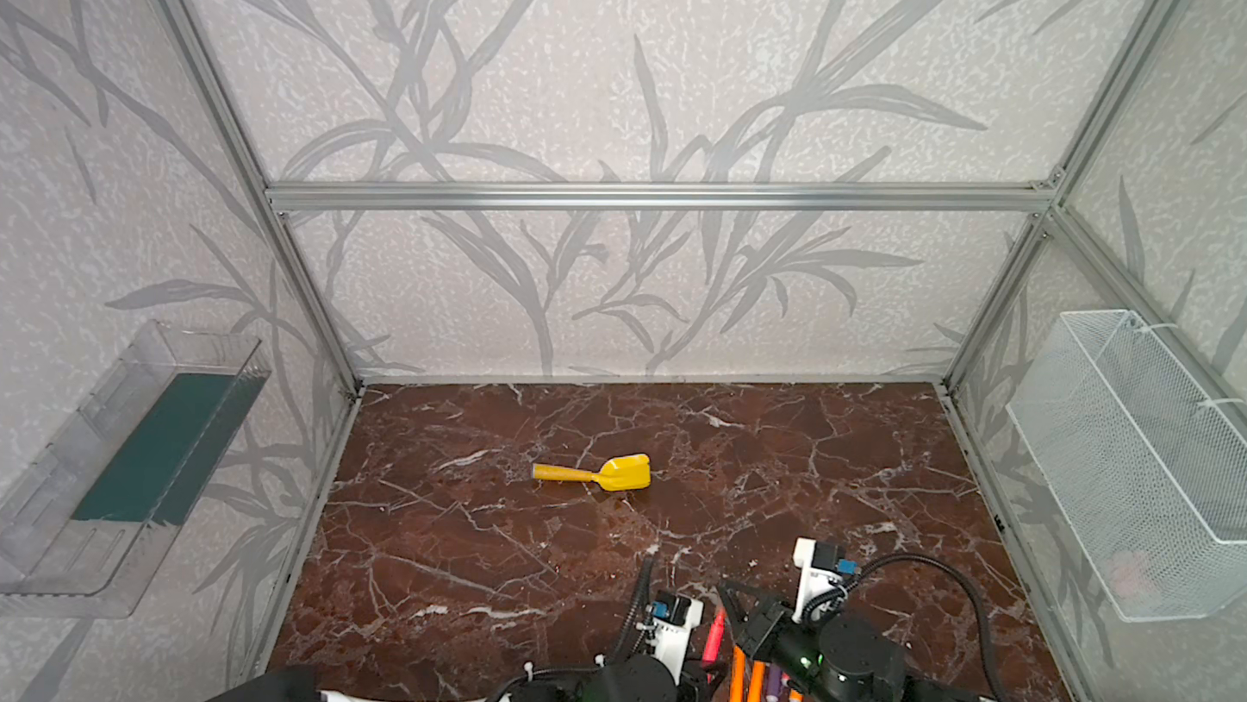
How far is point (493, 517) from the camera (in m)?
1.04
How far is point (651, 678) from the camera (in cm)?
57.9
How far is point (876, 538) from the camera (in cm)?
102.2
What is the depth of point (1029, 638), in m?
0.91
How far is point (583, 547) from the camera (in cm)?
100.8
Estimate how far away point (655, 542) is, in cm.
101.7
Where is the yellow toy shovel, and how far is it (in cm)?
(625, 472), 109.9 cm
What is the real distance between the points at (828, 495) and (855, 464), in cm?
8.8
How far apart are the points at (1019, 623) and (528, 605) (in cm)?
72.2
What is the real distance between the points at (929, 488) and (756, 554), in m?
0.34
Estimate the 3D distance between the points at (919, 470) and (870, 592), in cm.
27.0
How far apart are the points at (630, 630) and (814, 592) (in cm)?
23.0
